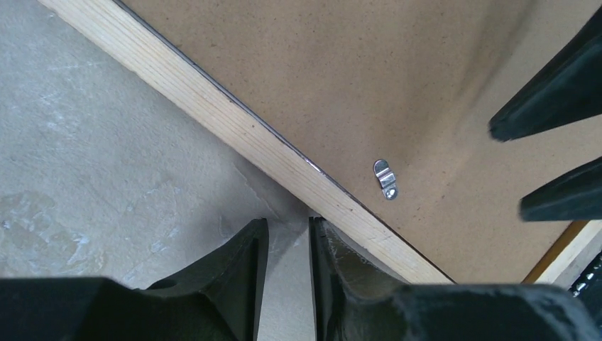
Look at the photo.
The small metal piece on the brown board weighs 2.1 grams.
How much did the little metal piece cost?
The photo can't tell me its price.
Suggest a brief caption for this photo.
Small metal clip on a brown board
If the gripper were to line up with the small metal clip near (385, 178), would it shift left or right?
right
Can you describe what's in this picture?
A small shiny metal piece lies on a brown board with a pale wooden edge, above a worn grey surface, with black gripper fingers reaching in from the bottom and right.
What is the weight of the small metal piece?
2.1 grams
